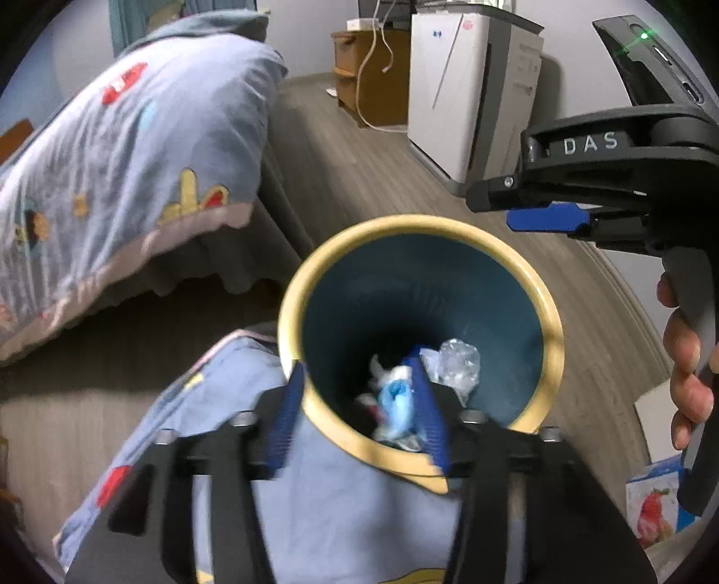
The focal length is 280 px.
Give me the direct distance from point <545, 173> to the white appliance at <468, 90>. [inches]
26.8

What's the camera's distance to the wooden cabinet at <369, 77>? [inches]
35.6

how far point <460, 132> from the wooden cabinet at <369, 77>
[inches]
24.1

Depth estimate for the white appliance at <468, 90>, please. [inches]
20.2

Does the gap between the lens and point <422, 325> exceed 10 in?
Yes.

camera to point <450, 143> longer than camera to point <346, 189>?
No.

Tell which is farther away: point <564, 422> or point <545, 173>.
point <564, 422>

i need the depth for point <148, 399>
[inches]
16.8

